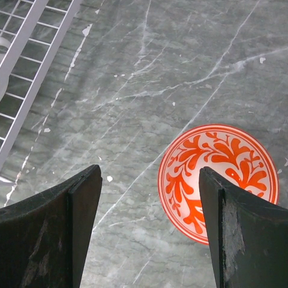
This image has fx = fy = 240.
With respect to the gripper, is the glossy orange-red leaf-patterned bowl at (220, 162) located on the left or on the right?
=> right
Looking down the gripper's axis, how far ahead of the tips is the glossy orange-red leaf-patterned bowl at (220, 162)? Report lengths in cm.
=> 7.1
